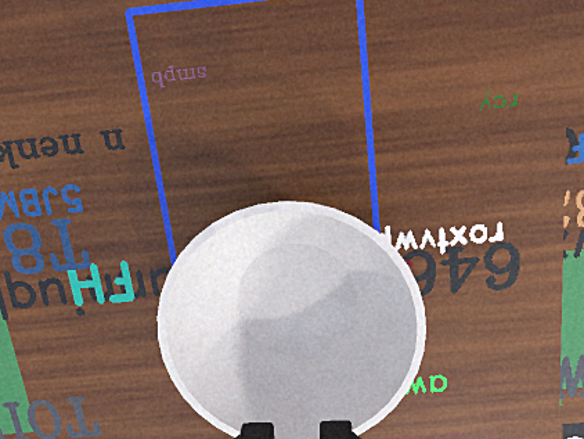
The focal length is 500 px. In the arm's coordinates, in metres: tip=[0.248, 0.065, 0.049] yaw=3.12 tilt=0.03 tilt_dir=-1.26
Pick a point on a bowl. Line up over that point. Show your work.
Bowl: at (291, 321)
Spot straight below the gripper: (307, 327)
Error right in the picture ~ -0.006 m
Error up in the picture ~ 0.003 m
Picture right, in the arm's axes = (cos(yaw), sin(yaw)) = (cos(3.12), sin(3.12)) = (-1.000, 0.022)
Picture up, in the arm's axes = (-sin(yaw), cos(yaw)) = (-0.022, -1.000)
Move = error right * picture right + error up * picture up = -0.006 * (-1.000, 0.022) + 0.003 * (-0.022, -1.000) = (0.006, -0.003) m
New position = tip + move = (0.248, 0.065) + (0.006, -0.003) = (0.254, 0.062) m
Length of the move = sqrt(0.006**2 + (-0.003)**2) = 0.007 m
Lined up already (within 0.02 m)? 0.007 < 0.02, so yes
